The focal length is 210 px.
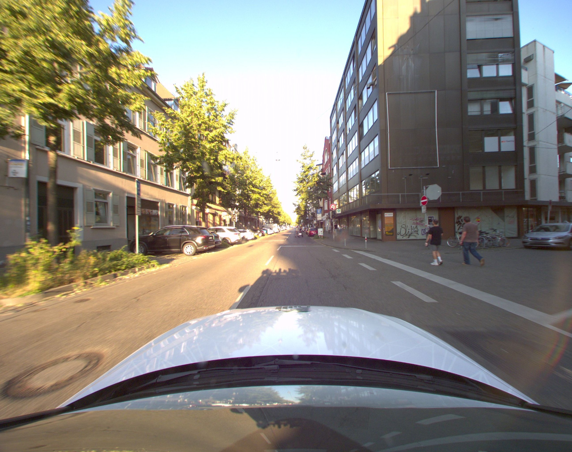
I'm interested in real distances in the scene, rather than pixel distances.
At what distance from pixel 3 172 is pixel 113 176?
575 centimetres

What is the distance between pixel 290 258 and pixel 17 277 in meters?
8.63

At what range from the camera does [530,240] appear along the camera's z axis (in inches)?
479

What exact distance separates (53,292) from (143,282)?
5.92 feet

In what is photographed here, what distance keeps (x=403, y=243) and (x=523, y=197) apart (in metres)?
14.4

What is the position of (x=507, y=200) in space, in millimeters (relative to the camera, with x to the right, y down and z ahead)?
(17263, -1911, 16983)

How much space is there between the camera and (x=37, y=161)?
410 inches

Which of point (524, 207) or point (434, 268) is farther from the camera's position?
point (524, 207)

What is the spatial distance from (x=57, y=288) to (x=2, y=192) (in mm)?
8136

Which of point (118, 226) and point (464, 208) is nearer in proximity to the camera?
point (118, 226)

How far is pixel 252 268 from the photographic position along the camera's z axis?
779 centimetres

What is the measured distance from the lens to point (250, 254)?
12.2m

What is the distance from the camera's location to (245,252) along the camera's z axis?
13.3m

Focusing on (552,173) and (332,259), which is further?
(552,173)

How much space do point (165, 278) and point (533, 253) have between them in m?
16.0

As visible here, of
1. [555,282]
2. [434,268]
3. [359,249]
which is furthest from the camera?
[359,249]

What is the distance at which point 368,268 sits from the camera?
7.38 metres

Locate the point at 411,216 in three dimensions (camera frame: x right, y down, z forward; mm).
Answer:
(10197, -715, 17972)

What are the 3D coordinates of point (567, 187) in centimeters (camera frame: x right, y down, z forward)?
(3052, -402, 2358)

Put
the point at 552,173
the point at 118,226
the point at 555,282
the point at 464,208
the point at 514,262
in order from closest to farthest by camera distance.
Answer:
1. the point at 555,282
2. the point at 514,262
3. the point at 118,226
4. the point at 464,208
5. the point at 552,173

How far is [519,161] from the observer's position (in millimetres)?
17546

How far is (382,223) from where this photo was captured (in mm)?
18107

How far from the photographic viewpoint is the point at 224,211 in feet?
123
